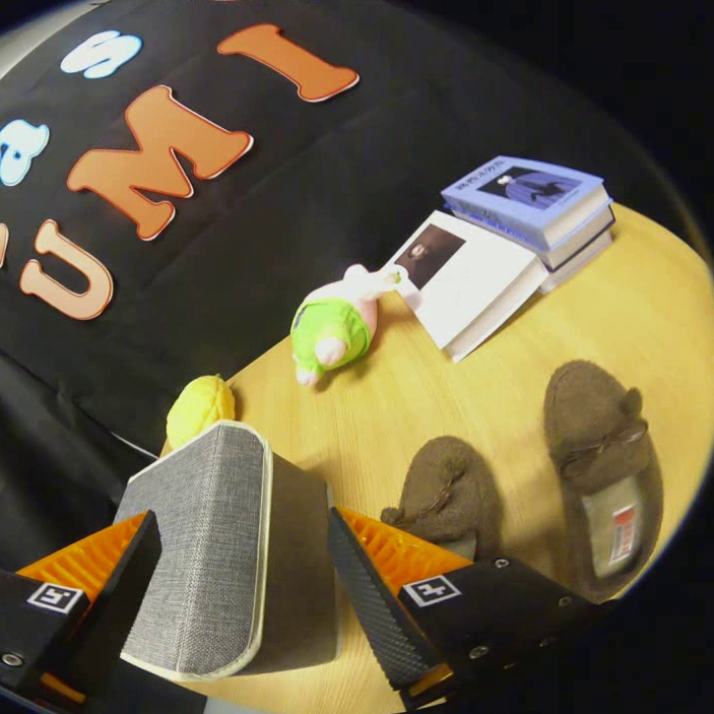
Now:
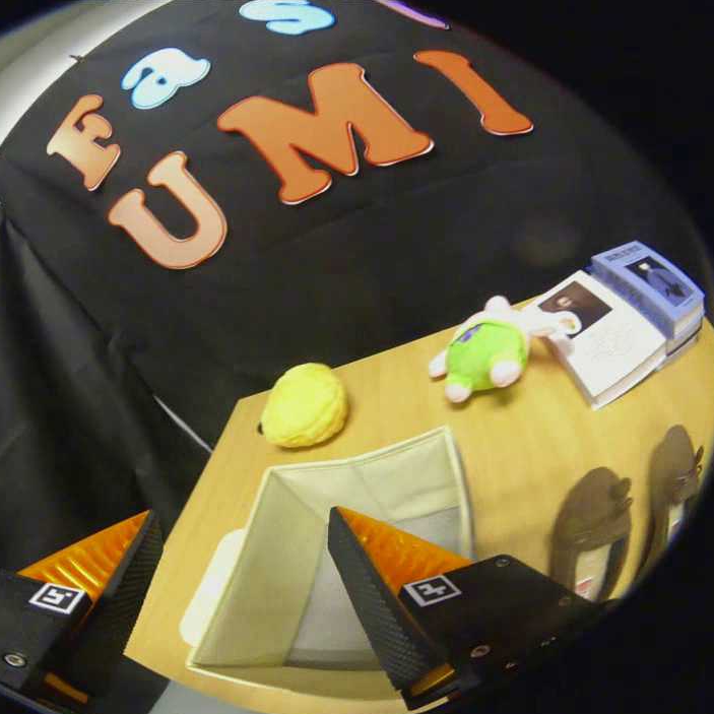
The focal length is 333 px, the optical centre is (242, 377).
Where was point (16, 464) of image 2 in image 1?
[9, 511]
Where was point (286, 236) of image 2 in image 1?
[162, 264]
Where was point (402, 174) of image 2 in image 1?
[236, 177]
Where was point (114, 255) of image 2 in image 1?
[37, 318]
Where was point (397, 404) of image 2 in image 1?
[279, 399]
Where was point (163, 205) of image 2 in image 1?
[56, 268]
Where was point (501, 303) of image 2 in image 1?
[357, 271]
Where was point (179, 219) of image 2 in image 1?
[73, 277]
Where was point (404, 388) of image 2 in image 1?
[283, 379]
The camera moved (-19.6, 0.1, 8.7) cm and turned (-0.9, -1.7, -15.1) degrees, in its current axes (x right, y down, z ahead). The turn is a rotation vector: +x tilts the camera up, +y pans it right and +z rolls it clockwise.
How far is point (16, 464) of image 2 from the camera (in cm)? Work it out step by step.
In image 1: (9, 511)
Lens distortion: too large to triangulate
Depth ~ 67.3 cm
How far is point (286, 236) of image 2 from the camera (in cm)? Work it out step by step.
In image 1: (162, 264)
Lens distortion: too large to triangulate
Depth ~ 66.2 cm
